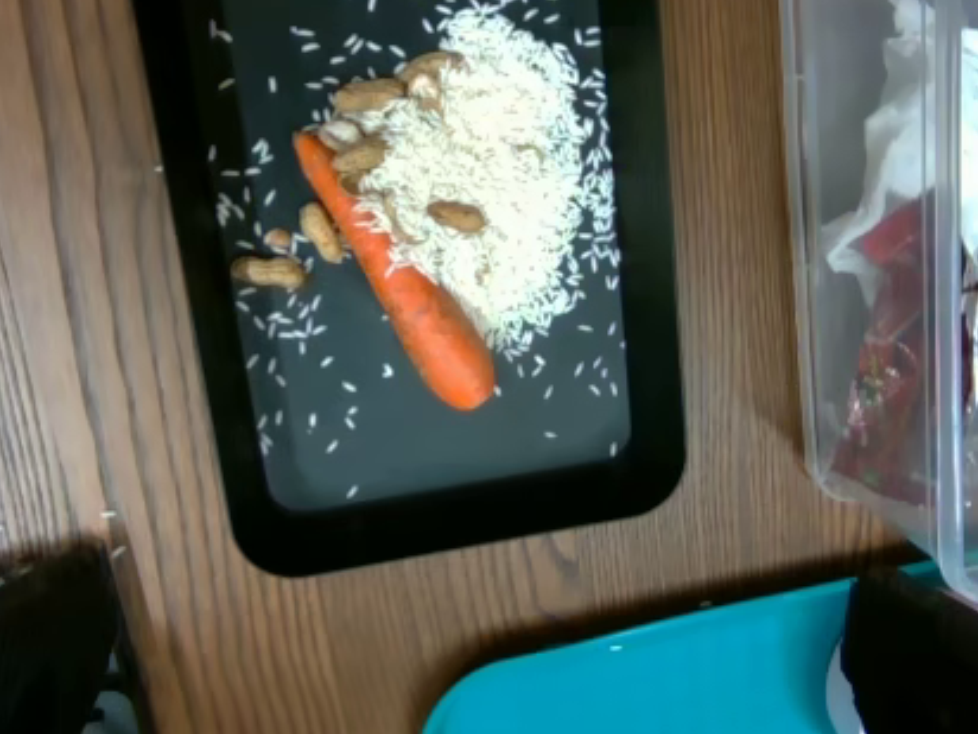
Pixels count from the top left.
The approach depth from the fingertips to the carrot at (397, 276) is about 21 centimeters.
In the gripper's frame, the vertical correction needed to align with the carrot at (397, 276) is 4 centimeters down.
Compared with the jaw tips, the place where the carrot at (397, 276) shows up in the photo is higher.
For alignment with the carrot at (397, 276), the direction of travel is left.
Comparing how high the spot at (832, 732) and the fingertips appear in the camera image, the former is lower.
